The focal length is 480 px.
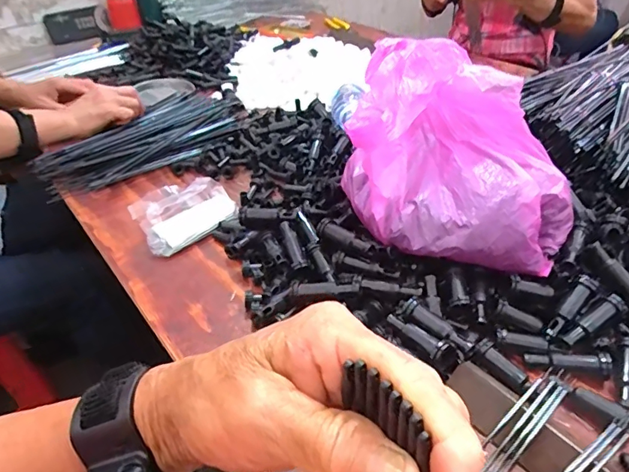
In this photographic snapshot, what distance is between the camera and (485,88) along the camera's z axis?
18.65 inches

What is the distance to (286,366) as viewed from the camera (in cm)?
18.0

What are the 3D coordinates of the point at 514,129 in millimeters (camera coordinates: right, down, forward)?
(207, -111, 496)

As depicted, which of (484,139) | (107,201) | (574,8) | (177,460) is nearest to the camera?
(177,460)

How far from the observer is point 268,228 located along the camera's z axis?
53.5 cm

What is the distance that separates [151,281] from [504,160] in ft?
1.315

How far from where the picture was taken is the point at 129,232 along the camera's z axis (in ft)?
1.968

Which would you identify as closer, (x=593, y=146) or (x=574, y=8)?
(x=593, y=146)

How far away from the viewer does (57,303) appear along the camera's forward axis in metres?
0.875

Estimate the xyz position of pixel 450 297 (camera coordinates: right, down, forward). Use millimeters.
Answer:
(126, 57, 442)

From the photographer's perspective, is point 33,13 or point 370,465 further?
point 33,13

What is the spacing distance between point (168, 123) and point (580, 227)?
0.621 m

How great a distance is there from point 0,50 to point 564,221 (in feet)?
4.759

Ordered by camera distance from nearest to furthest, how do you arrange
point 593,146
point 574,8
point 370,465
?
point 370,465, point 593,146, point 574,8

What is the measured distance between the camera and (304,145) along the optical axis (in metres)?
0.702

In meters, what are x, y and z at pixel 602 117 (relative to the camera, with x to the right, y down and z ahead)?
(0.367, -0.151, 0.612)

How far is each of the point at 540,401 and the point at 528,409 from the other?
0.038 feet

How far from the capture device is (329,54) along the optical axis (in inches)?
41.48

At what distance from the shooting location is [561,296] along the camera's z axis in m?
0.446

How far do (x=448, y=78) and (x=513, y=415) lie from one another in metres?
0.316

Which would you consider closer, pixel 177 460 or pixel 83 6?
pixel 177 460

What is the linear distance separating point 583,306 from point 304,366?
13.99 inches

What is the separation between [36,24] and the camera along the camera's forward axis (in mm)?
1321
